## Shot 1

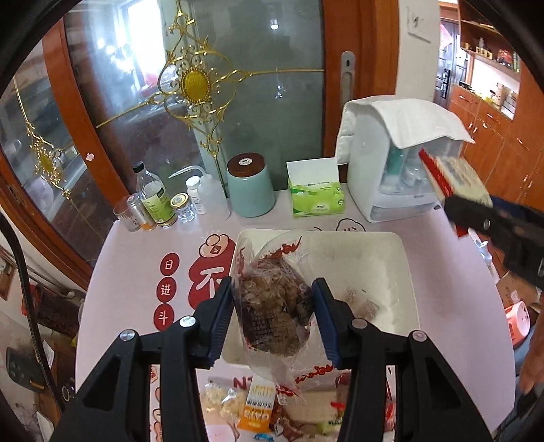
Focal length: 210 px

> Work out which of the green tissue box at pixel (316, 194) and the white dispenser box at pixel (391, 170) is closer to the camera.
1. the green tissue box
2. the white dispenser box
2
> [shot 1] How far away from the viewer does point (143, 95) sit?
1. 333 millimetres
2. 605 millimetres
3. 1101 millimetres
1
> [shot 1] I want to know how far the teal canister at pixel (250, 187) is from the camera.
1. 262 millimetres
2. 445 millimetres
2
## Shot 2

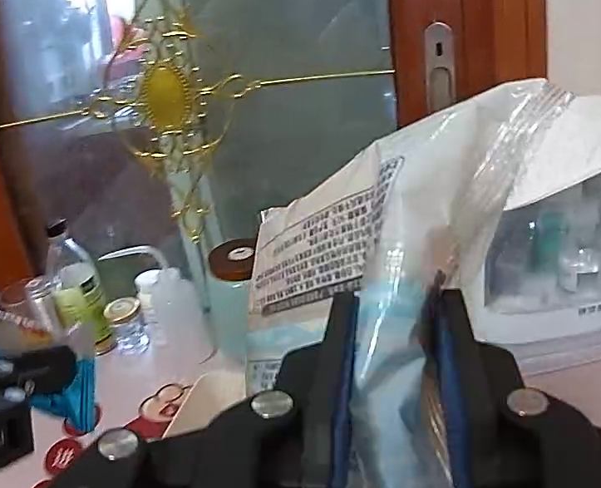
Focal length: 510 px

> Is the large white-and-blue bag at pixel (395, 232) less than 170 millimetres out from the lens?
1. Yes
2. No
1
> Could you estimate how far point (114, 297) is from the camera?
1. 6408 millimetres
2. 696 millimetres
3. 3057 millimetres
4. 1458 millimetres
2
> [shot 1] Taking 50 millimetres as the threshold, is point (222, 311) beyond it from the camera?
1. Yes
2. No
1
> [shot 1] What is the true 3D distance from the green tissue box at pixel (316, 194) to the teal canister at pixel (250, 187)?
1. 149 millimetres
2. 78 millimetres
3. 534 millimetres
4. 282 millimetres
1
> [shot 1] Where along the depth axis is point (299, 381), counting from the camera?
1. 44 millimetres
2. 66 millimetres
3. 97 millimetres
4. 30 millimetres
3
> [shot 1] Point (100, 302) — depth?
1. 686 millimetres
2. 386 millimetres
2
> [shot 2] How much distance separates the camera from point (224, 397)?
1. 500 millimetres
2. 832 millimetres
1
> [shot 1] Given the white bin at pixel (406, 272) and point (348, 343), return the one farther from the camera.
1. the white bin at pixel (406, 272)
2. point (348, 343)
1
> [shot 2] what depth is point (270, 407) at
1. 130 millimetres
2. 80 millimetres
2
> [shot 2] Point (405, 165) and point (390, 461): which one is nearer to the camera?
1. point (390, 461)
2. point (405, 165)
1
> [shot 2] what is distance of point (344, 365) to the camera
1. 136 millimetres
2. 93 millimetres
2
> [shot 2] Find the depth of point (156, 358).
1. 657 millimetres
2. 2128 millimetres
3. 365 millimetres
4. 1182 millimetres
1
